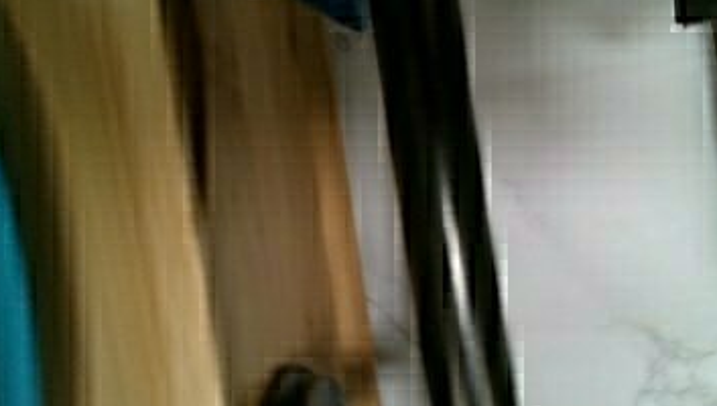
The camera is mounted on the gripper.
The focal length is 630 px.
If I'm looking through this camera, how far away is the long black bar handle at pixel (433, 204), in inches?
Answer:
Roughly 5.6 inches from the viewpoint.
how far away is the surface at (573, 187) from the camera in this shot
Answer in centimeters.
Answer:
I'd say 22.1 centimeters.
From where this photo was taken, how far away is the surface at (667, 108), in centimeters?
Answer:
Maybe 21.2 centimeters.
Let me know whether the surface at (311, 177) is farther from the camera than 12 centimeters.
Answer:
Yes
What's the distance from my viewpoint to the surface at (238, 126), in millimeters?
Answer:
Estimated at 156 millimeters.
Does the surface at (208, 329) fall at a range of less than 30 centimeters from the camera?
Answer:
Yes
